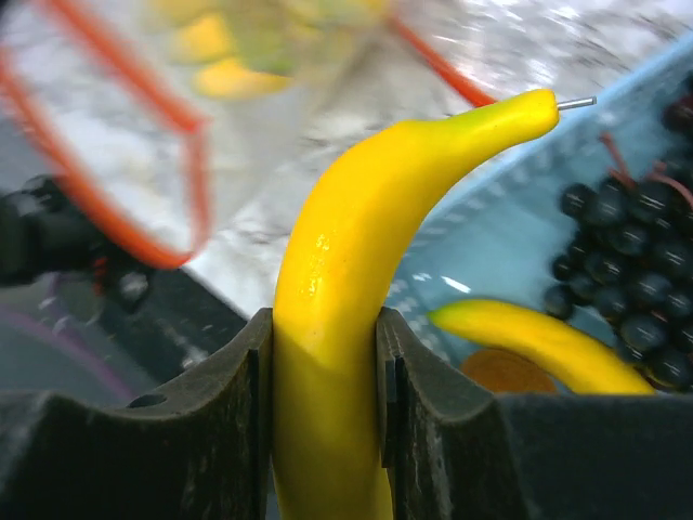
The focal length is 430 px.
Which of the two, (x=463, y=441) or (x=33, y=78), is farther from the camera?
(x=33, y=78)

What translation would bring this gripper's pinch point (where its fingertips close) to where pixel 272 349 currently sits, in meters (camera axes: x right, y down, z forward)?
(-0.015, 0.006, -0.029)

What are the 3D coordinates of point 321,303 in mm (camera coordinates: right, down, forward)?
(-7, 11, 116)

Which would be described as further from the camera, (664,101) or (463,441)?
(664,101)

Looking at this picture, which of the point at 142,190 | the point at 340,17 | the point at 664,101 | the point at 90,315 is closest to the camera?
the point at 664,101

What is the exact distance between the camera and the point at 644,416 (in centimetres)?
3.3

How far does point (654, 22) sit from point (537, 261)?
0.156 metres

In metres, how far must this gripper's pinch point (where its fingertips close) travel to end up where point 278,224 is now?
0.233

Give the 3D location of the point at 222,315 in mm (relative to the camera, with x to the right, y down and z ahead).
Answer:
(-120, 51, 405)

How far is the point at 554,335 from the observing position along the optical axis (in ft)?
0.824

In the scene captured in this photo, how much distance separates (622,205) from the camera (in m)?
0.217

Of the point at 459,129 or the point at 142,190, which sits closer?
the point at 459,129

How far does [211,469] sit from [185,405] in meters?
0.011

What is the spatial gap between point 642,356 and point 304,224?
20.1 cm

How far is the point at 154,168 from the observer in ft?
1.392

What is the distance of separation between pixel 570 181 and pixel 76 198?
0.492 m

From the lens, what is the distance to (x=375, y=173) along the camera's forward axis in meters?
0.125

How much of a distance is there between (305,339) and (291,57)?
30.4 centimetres

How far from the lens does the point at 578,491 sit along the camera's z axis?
1.20 inches

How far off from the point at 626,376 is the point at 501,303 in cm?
7.9

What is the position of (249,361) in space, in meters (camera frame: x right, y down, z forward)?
(-0.022, 0.022, 0.096)

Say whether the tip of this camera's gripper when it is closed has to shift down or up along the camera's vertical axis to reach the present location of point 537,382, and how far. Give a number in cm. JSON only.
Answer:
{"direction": "down", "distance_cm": 5.3}

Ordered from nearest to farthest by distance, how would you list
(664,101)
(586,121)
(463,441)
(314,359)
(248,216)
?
1. (463,441)
2. (314,359)
3. (586,121)
4. (664,101)
5. (248,216)

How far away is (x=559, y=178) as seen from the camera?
0.275 metres

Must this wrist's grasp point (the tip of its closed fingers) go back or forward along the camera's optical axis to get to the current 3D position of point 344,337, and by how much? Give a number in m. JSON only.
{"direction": "back", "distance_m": 0.033}

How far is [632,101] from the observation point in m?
0.217

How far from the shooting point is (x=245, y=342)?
0.347ft
